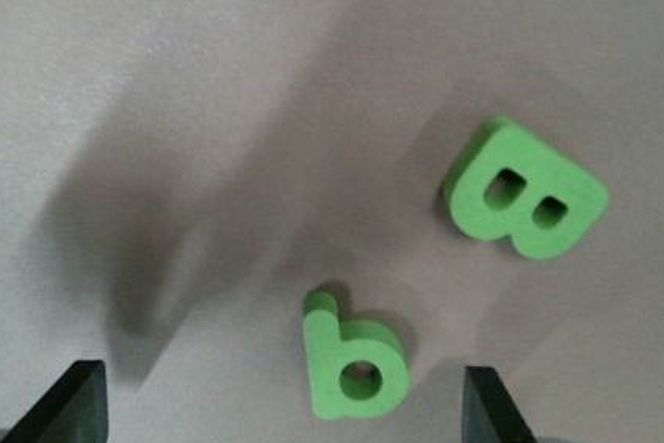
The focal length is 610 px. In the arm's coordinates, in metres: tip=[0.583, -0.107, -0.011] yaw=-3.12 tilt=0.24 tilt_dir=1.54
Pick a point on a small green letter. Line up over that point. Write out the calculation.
Small green letter: pixel (339, 346)
Spot straight below the gripper: (286, 395)
Gap right in the image ≈ 0.015 m
Gap up in the image ≈ 0.025 m
Image right, in the arm's axes = (cos(yaw), sin(yaw)) = (cos(-3.12), sin(-3.12)) = (-1.000, -0.022)
Image up, in the arm's axes = (-sin(yaw), cos(yaw)) = (0.022, -1.000)
Move = gap right × image right + gap up × image up = 0.015 × (-1.000, -0.022) + 0.025 × (0.022, -1.000) = (-0.014, -0.025) m
Target = tip + move = (0.583, -0.107) + (-0.014, -0.025) = (0.569, -0.132) m
Distance to move = √((-0.014)² + (-0.025)²) = 0.029 m
Lined up before the move (within 0.02 m)? 0.029 ≥ 0.02, so no
